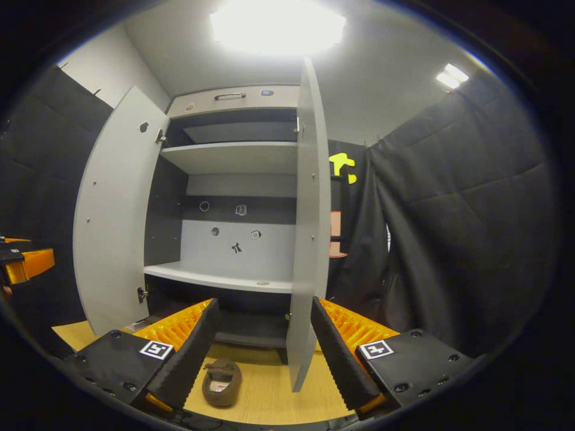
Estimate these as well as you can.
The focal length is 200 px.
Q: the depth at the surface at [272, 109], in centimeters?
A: 56.4 centimeters
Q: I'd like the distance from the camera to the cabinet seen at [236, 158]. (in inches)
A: 25.8 inches
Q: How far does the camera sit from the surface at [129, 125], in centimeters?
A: 32.3 centimeters
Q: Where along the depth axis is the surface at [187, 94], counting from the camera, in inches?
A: 22.0 inches
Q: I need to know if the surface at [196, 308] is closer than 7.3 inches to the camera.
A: yes
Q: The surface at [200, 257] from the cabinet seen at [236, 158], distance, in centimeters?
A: 48.4 centimeters
